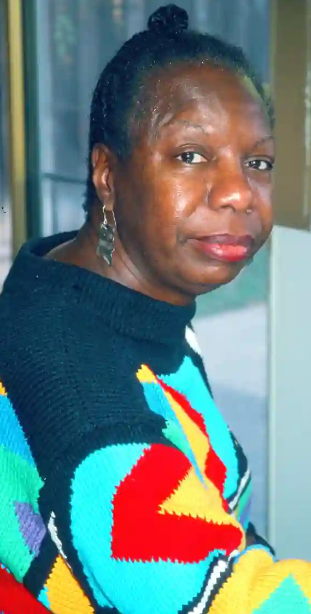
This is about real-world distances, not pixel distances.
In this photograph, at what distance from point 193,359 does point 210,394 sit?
0.18 ft

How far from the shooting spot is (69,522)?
0.63 meters

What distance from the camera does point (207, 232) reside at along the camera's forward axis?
31.1 inches

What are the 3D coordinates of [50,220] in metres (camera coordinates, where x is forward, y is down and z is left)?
(2.22, -0.26, 0.32)

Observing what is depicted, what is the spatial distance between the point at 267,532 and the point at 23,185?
1184mm

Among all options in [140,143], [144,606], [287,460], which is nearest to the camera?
[144,606]

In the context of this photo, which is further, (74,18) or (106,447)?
(74,18)

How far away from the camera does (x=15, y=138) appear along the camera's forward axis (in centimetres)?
210

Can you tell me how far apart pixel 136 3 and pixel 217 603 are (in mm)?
1753

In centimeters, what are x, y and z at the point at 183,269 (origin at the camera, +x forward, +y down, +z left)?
(82, -4, -3)

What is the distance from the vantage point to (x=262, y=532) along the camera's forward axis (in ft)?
5.72

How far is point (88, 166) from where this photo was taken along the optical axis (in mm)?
869

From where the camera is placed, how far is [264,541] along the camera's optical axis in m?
1.07

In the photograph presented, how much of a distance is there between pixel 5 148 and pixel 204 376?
1412mm

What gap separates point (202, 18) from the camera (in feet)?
5.97

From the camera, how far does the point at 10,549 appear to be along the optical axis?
711mm

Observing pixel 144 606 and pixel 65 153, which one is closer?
pixel 144 606

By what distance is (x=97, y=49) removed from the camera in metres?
2.10

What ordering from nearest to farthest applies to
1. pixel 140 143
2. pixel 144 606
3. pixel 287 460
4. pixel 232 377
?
pixel 144 606 → pixel 140 143 → pixel 287 460 → pixel 232 377

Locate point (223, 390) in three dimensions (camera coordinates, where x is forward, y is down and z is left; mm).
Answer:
(2010, 231, -189)

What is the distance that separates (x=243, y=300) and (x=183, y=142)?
110 cm

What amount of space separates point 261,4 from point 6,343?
1.23 metres

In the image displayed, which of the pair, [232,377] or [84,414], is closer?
[84,414]
